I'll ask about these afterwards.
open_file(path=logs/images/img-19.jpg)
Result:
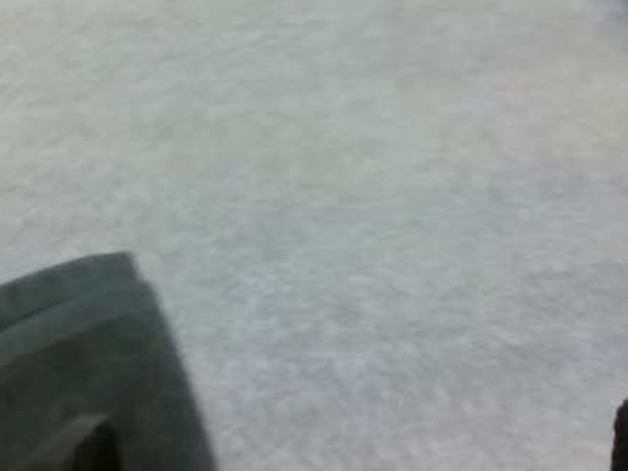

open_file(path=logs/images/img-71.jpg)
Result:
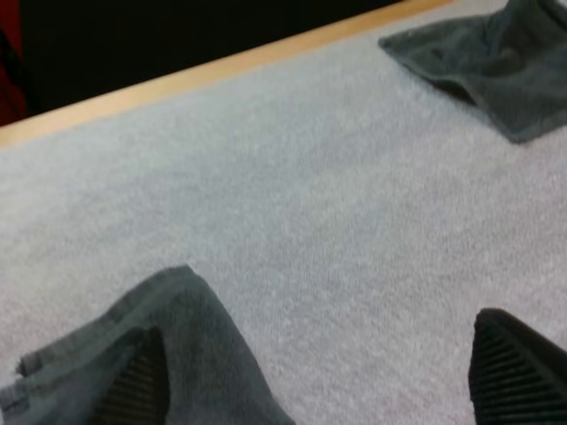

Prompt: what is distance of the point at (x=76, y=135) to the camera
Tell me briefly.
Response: 59.6 cm.

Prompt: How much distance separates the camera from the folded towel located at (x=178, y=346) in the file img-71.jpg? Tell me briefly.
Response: I'd estimate 32.3 cm.

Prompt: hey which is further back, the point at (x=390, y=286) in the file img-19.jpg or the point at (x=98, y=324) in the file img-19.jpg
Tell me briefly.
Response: The point at (x=390, y=286) in the file img-19.jpg, by depth.

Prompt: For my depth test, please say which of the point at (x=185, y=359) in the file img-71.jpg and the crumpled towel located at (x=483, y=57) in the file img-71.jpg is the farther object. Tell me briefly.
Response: That's the crumpled towel located at (x=483, y=57) in the file img-71.jpg.

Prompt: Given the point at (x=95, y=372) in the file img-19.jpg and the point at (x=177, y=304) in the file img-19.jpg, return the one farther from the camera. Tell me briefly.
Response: That's the point at (x=177, y=304) in the file img-19.jpg.

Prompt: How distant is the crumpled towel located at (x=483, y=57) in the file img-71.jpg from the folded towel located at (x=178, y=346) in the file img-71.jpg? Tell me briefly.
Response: Straight line: 42.9 cm.

